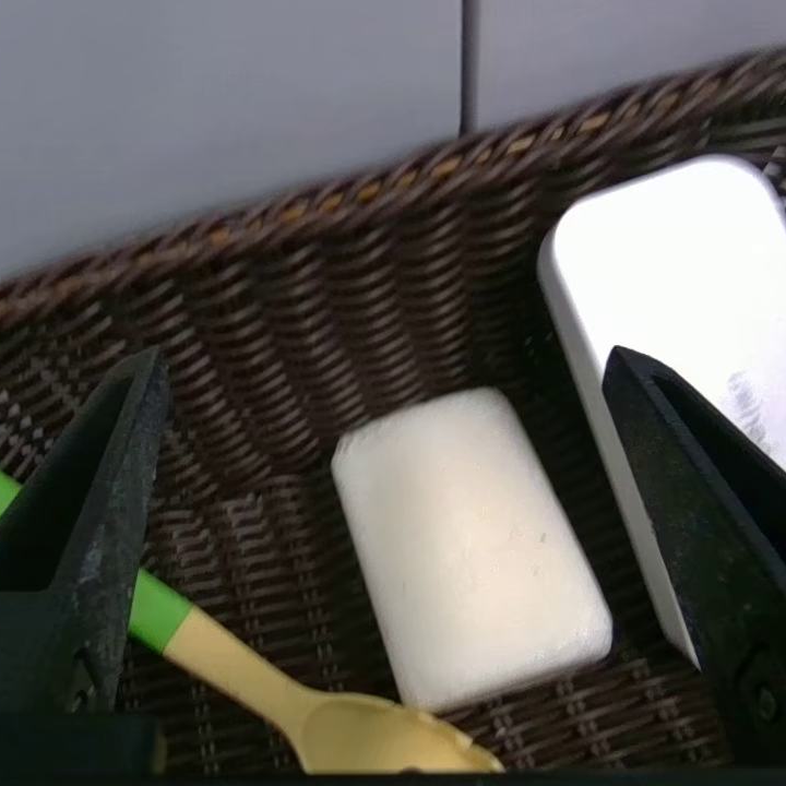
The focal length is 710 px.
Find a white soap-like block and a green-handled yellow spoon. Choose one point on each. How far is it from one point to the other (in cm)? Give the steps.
White soap-like block: at (490, 607), depth: about 19.6 cm
Green-handled yellow spoon: at (393, 735), depth: about 18.6 cm
Difference across the image: about 4.2 cm
Depth difference = 19.6 - 18.6 = 1.0 cm
Total distance = sqrt(difference across the image^2 + depth difference^2) = sqrt(4.2^2 + 1.0^2) = 4.3 cm
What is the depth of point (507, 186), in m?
0.188
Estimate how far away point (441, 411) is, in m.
0.233
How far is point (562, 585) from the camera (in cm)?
19.9
